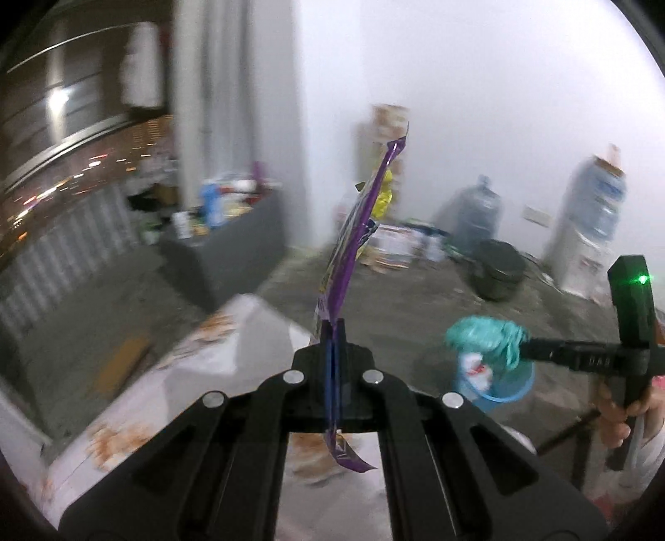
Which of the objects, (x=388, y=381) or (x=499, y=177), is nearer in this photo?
(x=388, y=381)

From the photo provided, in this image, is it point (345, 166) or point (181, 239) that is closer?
point (181, 239)

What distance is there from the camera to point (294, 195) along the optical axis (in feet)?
4.39

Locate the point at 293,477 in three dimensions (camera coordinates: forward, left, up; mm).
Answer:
(228, 50, -258)

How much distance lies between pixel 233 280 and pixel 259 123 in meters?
0.83

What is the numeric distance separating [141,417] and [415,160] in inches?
66.16

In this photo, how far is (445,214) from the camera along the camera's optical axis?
153.2 centimetres

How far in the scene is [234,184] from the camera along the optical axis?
1.09 m

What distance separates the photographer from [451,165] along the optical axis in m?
1.33

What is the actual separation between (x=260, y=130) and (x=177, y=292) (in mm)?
1009

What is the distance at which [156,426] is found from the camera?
254mm

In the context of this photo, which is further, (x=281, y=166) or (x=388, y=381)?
(x=281, y=166)

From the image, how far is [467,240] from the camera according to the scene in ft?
4.33

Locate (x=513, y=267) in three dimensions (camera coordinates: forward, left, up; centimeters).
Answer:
(97.6, -83.4, -1.1)

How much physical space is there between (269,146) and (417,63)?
100.3 centimetres

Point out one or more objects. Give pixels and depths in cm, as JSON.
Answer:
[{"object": "grey counter", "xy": [225, 250], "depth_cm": 95.9}, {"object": "bag", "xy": [486, 337], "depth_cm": 20.7}, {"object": "black bin", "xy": [497, 271], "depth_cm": 97.2}, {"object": "blue basket", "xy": [499, 389], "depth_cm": 67.7}]

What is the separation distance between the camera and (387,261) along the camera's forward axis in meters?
1.32

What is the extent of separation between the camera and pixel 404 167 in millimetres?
1499
